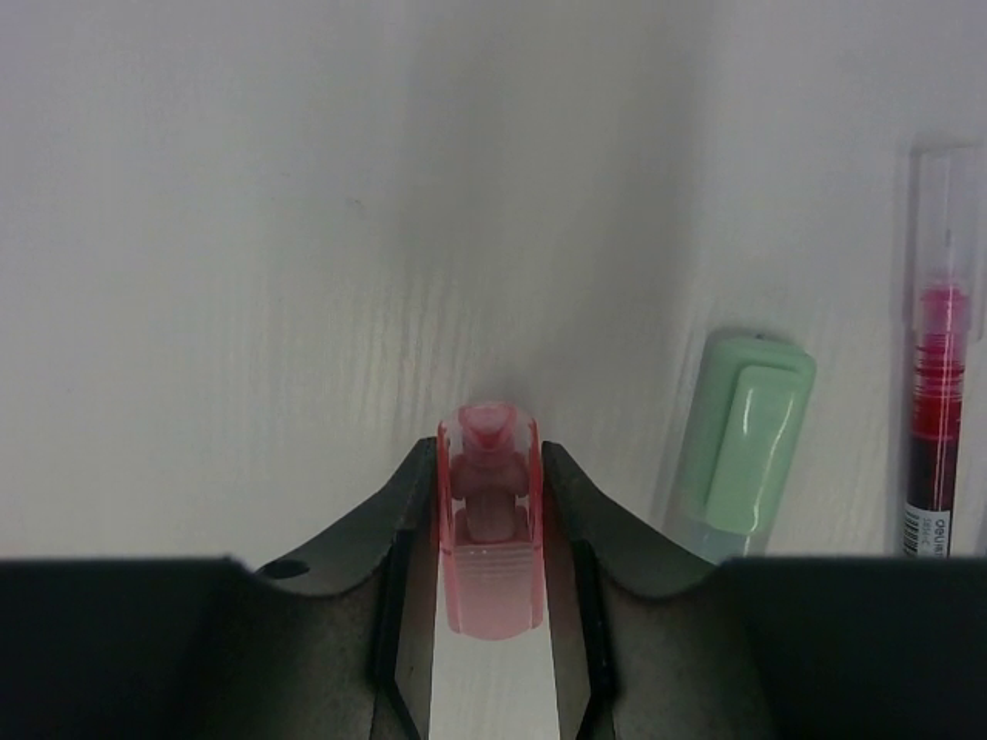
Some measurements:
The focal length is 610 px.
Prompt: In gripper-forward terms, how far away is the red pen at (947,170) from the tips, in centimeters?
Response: 3.9 cm

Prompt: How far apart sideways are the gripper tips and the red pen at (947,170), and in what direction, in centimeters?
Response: 10.2 cm to the right

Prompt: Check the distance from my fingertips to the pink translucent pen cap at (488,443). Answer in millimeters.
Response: 10 mm

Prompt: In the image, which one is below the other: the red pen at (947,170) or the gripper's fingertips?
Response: the gripper's fingertips

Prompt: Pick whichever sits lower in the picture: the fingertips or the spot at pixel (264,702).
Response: the spot at pixel (264,702)

